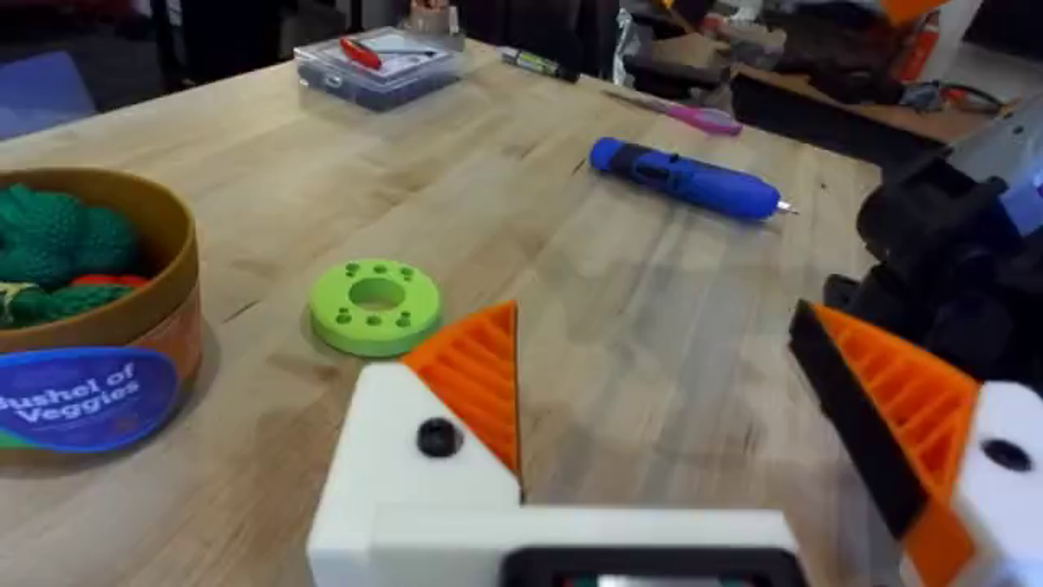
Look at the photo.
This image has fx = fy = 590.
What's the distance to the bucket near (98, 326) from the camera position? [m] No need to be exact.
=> The estimated depth of the bucket near (98, 326) from the camera is 0.25m.
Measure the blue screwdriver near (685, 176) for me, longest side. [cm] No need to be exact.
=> The estimated length of the blue screwdriver near (685, 176) is 21cm.
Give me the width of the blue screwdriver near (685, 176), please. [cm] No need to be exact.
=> To fit around the blue screwdriver near (685, 176), the fingers should spread 4cm.
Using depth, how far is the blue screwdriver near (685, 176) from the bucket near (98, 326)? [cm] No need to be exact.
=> The straight-line distance between the blue screwdriver near (685, 176) and the bucket near (98, 326) is 54cm.
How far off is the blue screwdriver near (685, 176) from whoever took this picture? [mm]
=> From where the picture was taken, the blue screwdriver near (685, 176) is about 627mm away.
